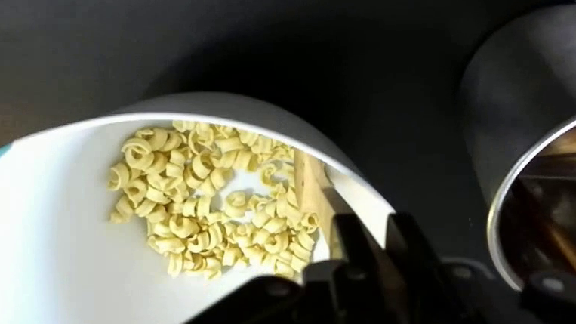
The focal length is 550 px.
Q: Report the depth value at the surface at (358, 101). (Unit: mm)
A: Estimated at 444 mm.
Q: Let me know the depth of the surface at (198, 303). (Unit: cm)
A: Depth: 50.6 cm.
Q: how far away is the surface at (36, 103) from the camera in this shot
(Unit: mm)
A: Close to 467 mm.
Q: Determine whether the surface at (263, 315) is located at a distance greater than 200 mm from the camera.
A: No
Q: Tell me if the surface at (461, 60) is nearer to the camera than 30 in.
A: Yes
